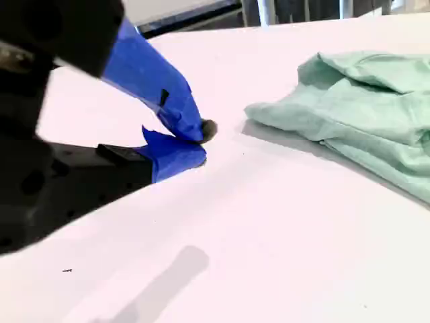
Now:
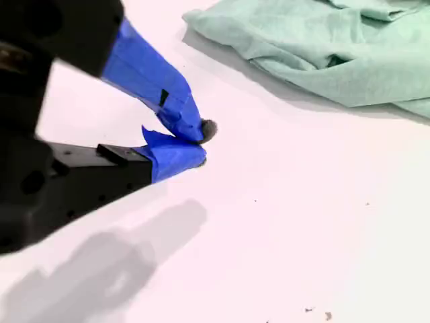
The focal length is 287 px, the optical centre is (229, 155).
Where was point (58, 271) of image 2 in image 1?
out of view
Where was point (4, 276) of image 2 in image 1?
out of view
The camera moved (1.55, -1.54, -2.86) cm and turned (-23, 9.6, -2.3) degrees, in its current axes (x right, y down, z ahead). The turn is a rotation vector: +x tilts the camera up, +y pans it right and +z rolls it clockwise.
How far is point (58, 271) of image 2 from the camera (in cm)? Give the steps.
In image 1: out of view, so can't triangulate
Depth by eye: about 15.4 cm
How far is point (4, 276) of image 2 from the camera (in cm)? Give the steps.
In image 1: out of view, so can't triangulate
Depth by eye: about 15.4 cm
